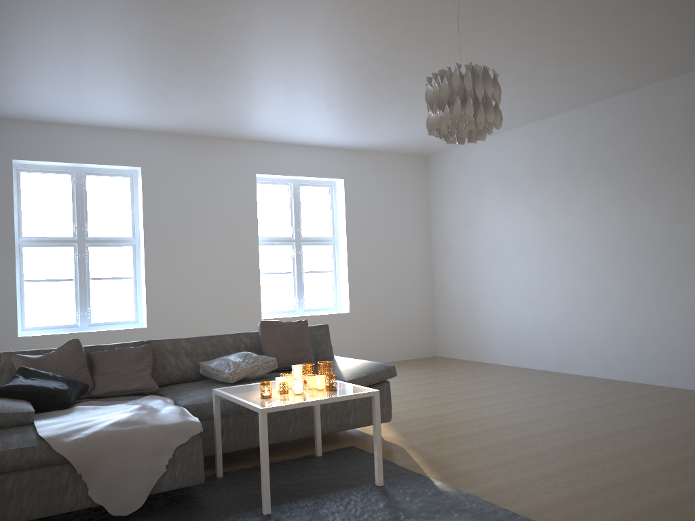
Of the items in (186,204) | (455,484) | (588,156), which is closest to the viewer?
(455,484)

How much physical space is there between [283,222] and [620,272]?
12.8 feet

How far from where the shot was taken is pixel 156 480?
9.55 feet

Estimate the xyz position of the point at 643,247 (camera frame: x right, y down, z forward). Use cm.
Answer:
(279, -21, 568)

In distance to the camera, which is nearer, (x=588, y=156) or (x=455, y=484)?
(x=455, y=484)

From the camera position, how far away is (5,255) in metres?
5.74

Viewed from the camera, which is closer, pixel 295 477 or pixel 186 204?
pixel 295 477

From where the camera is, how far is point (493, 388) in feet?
19.0

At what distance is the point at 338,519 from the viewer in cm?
274

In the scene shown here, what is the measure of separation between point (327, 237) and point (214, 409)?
4563 millimetres

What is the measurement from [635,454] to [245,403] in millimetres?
2307

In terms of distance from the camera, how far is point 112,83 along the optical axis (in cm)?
491

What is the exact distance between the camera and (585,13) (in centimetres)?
398

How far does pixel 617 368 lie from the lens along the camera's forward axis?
594 centimetres

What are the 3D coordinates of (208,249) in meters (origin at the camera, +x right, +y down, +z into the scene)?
(-1.56, -0.23, 6.76)

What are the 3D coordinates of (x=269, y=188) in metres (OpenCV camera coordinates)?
(-0.96, -1.00, 7.45)

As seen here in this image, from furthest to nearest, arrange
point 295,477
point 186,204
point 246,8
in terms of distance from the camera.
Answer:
1. point 186,204
2. point 246,8
3. point 295,477

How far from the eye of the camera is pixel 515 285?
23.2ft

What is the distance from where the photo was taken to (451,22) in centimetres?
401

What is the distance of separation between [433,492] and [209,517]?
110 centimetres

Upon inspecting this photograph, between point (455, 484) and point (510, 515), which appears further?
point (455, 484)

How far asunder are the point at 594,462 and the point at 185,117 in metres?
4.73

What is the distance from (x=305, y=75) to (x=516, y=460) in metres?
3.33
